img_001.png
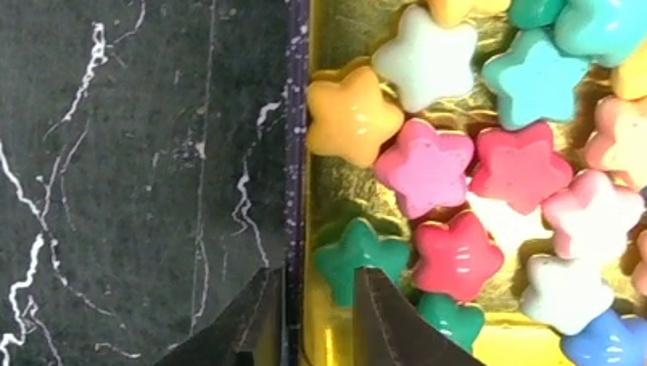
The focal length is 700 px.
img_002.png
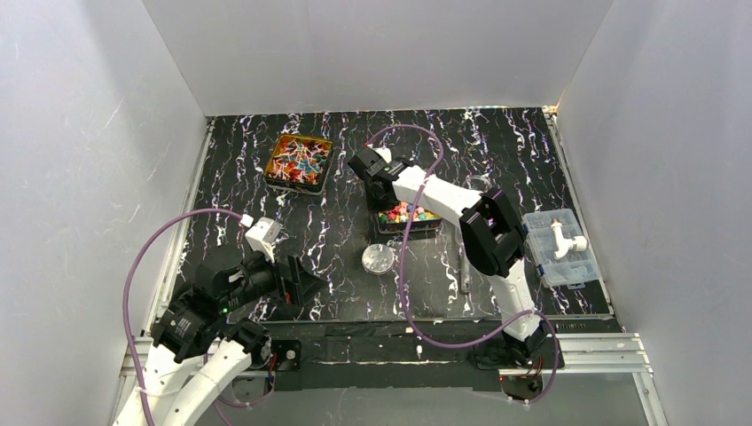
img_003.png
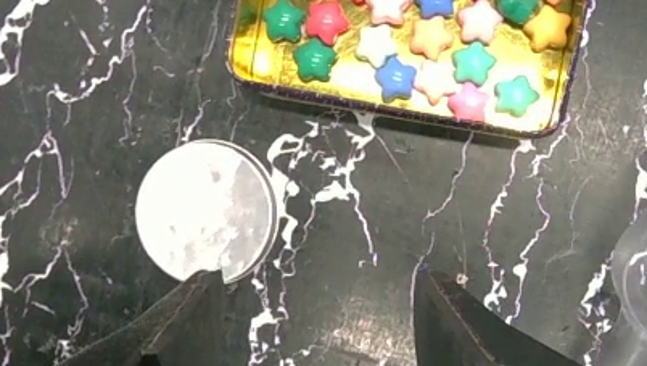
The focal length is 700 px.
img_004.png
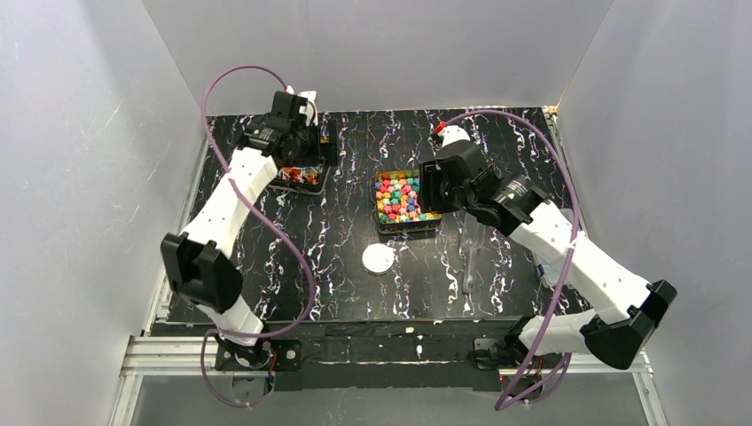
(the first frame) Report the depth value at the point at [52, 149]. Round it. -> That's 18 cm.
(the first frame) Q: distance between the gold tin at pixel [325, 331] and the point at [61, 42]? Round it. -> My estimate is 10 cm.
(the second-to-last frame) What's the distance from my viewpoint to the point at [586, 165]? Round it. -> 38 cm.
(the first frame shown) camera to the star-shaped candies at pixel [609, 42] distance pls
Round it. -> It's about 15 cm away.
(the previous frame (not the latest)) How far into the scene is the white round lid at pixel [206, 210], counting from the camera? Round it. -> Its depth is about 40 cm.
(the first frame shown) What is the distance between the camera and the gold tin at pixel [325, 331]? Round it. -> Looks like 16 cm.
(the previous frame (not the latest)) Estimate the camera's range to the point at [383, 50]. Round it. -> 38 cm from the camera.
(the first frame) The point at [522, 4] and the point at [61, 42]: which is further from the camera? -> The more distant is the point at [61, 42].
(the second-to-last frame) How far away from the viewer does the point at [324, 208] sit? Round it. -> Close to 40 cm.
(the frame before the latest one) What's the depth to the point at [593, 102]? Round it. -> 38 cm or so.
